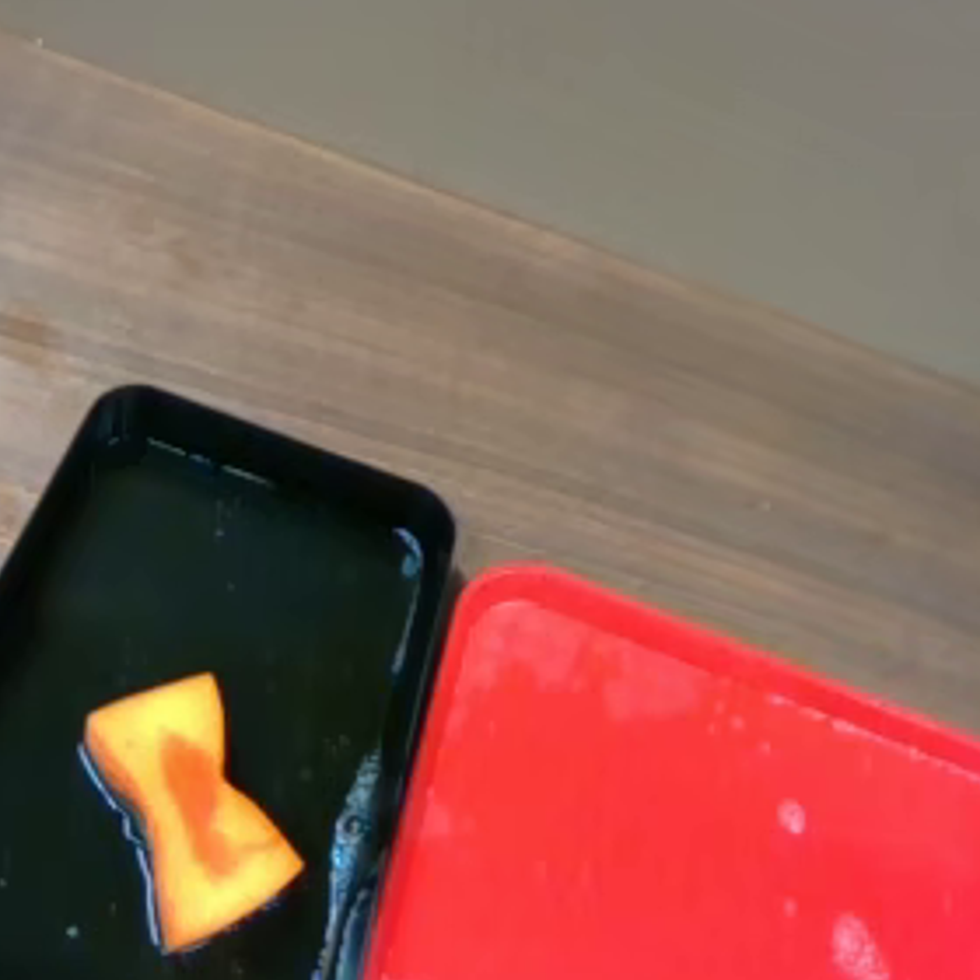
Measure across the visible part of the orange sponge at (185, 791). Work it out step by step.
Real span ≈ 9.4 cm
Edges: (145, 691), (239, 921)
Span in the image = √((239 - 145)² + (921 - 691)²) = 248 px
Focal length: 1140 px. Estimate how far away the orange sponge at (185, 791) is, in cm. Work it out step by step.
Distance from the camera = focal length · real span / span in the image = 1140 · 9.4 / 248 = 43.2 cm
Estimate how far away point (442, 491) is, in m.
0.621
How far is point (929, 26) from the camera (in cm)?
66.8
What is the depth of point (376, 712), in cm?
51.8
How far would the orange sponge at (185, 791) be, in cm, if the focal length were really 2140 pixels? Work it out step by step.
Distance from the camera = focal length · real span / span in the image = 2140 · 9.4 / 248 = 81.1 cm
